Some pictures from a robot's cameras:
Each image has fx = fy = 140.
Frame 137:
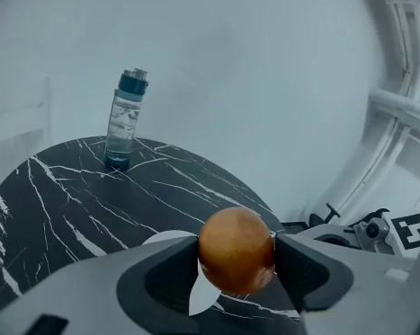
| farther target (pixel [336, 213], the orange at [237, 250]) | Pixel [336, 213] |
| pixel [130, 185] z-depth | 33.6 centimetres |
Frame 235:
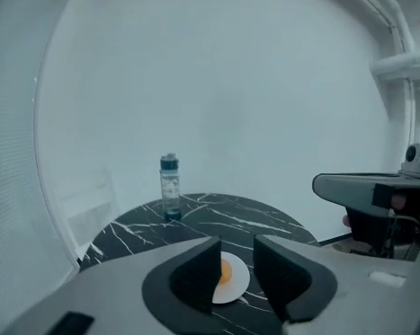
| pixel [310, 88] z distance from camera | 72.9 centimetres |
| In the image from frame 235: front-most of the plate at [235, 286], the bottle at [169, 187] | The plate |
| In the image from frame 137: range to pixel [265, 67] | 59.9 centimetres |
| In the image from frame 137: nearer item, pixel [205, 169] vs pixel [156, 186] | Pixel [156, 186] |
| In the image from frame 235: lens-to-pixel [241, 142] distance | 84.2 centimetres |
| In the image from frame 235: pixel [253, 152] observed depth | 85.3 centimetres |
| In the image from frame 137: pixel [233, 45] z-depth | 52.5 centimetres |
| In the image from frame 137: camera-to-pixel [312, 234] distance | 12.7 centimetres |
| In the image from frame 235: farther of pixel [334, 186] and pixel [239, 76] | Pixel [239, 76] |
